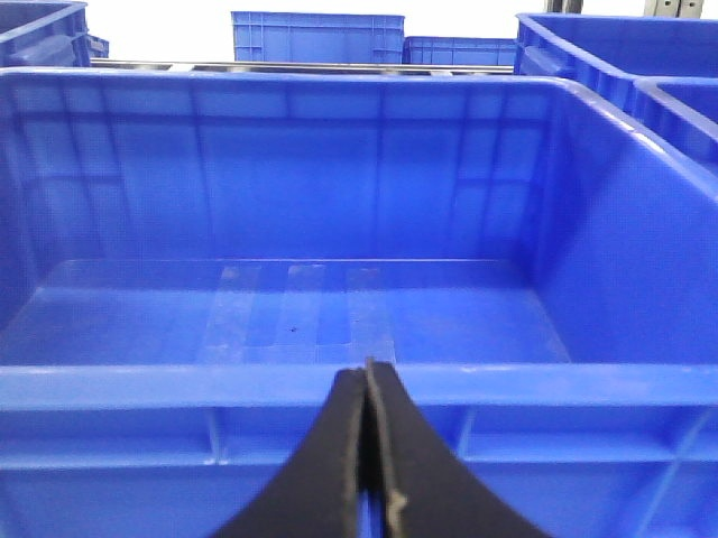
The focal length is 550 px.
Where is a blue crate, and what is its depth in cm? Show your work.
Location: (332, 38)
Opposite edges: (235, 35), (403, 40)
Size in the image = sqrt((403 - 235)**2 + (40 - 35)**2) = 168 px
True size ~ 30.8 cm
Distance = focal length * true size / size in the image = 550 * 30.8 / 168 = 100.8 cm
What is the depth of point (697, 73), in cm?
62.6
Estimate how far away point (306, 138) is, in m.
0.40
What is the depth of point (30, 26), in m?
0.50
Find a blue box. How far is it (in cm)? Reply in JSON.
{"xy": [40, 33], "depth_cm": 51.3}
